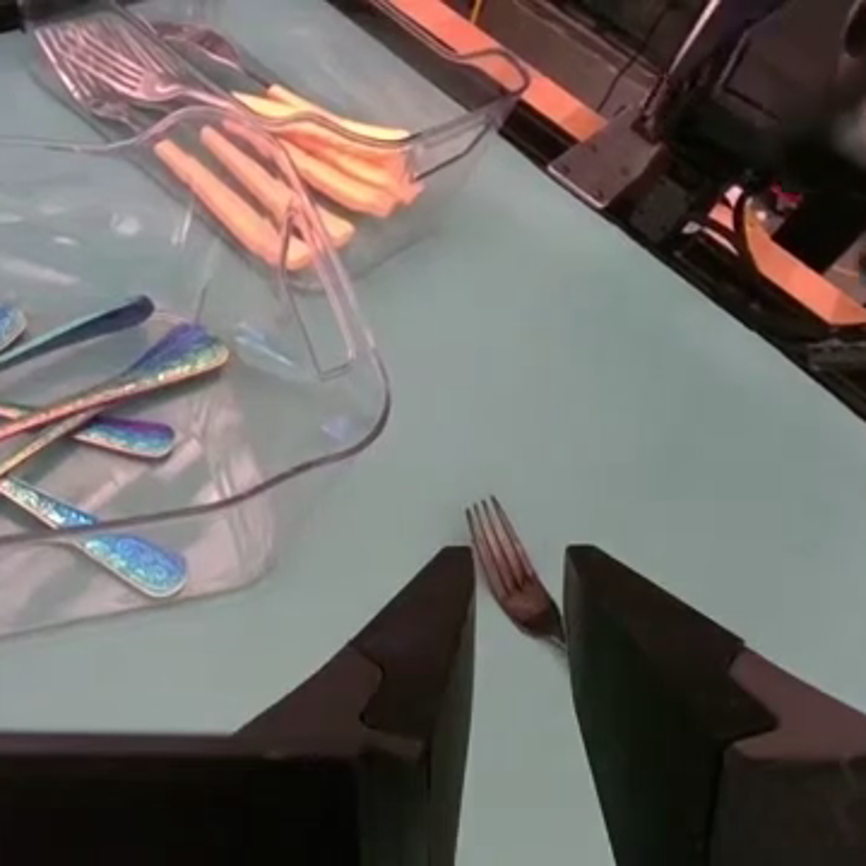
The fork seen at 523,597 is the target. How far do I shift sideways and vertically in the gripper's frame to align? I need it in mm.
26 right; 132 down

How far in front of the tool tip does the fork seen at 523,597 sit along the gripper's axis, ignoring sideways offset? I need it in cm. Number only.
21.2

